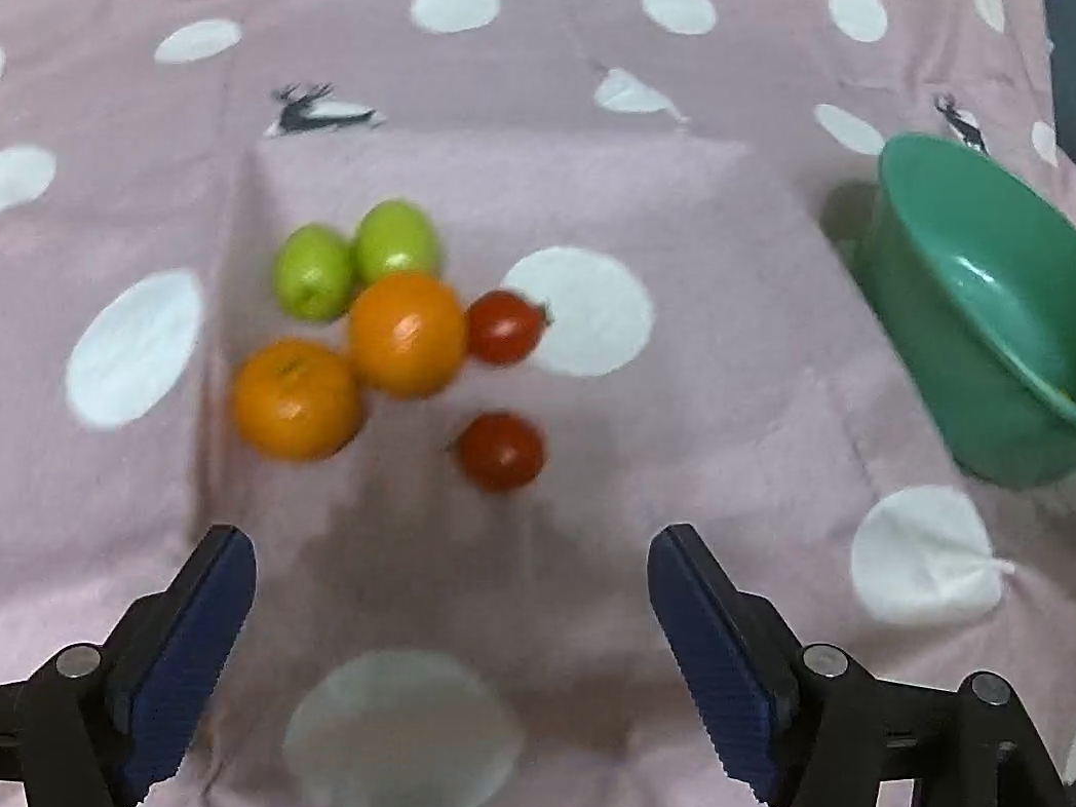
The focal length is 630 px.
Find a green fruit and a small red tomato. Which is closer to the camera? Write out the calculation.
Green fruit: at (314, 280), depth ≈ 24.3 cm
Small red tomato: at (502, 448), depth ≈ 20.6 cm
Comparison: 20.6 < 24.3
Answer: small red tomato
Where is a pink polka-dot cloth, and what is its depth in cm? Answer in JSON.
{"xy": [633, 53], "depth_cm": 42.7}
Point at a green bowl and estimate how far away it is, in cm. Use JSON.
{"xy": [993, 253], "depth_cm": 28.9}
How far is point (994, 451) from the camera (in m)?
0.199
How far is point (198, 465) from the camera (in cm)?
18.8
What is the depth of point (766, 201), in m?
0.291
